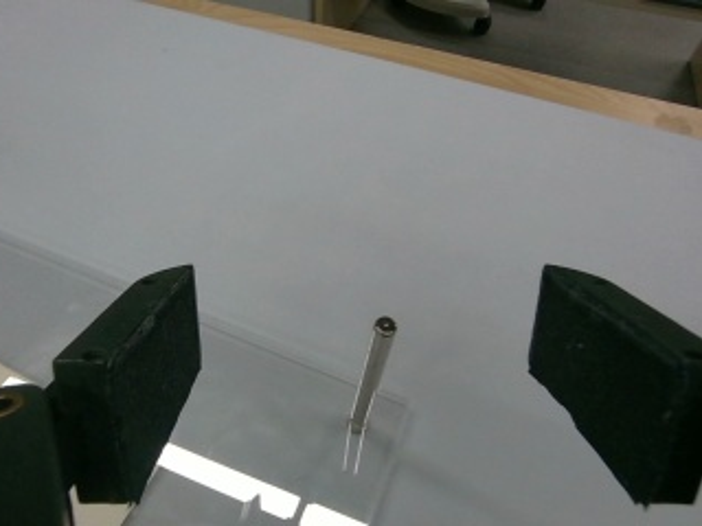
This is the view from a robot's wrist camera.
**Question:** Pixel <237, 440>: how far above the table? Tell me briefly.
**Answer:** It's 0.0 cm up.

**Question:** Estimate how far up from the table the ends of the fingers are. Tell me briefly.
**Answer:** I'd estimate 8.1 cm.

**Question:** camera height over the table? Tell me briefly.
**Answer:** The camera is at 17.2 cm.

